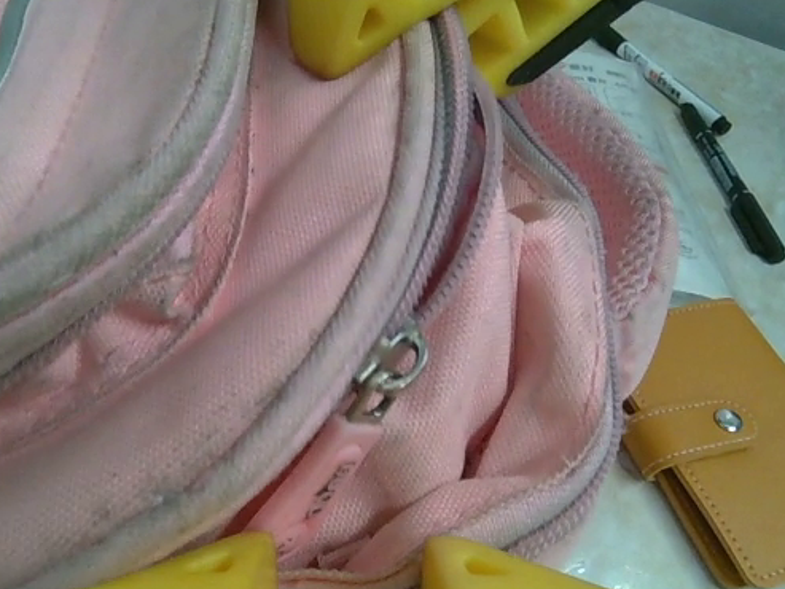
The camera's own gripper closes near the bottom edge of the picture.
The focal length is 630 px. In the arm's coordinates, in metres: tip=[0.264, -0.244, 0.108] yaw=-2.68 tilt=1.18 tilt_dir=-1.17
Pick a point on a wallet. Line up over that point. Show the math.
Wallet: pixel (753, 460)
Where the gripper would land: (349, 566)
Offset right in the picture ≈ 0.155 m
Offset up in the picture ≈ 0.077 m
Picture right, in the arm's axes = (cos(yaw), sin(yaw)) = (cos(-2.68), sin(-2.68)) = (-0.895, -0.445)
Picture up, in the arm's axes = (-sin(yaw), cos(yaw)) = (0.445, -0.895)
Move = offset right × picture right + offset up × picture up = 0.155 × (-0.895, -0.445) + 0.077 × (0.445, -0.895) = (-0.104, -0.138) m
New position = tip + move = (0.264, -0.244) + (-0.104, -0.138) = (0.160, -0.382) m
Distance to move = √((-0.104)² + (-0.138)²) = 0.173 m
Lined up before the move (within 0.02 m)? 0.173 ≥ 0.02, so no
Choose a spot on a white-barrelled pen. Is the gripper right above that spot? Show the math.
White-barrelled pen: pixel (658, 78)
Where the gripper would land: (349, 566)
Offset right in the picture ≈ 0.221 m
Offset up in the picture ≈ 0.375 m
Picture right, in the arm's axes = (cos(yaw), sin(yaw)) = (cos(-2.68), sin(-2.68)) = (-0.895, -0.445)
Picture up, in the arm's axes = (-sin(yaw), cos(yaw)) = (0.445, -0.895)
Move = offset right × picture right + offset up × picture up = 0.221 × (-0.895, -0.445) + 0.375 × (0.445, -0.895) = (-0.031, -0.434) m
New position = tip + move = (0.264, -0.244) + (-0.031, -0.434) = (0.233, -0.678) m
Distance to move = √((-0.031)² + (-0.434)²) = 0.435 m
Lined up (within 0.02 m)? 0.435 ≥ 0.02, so no
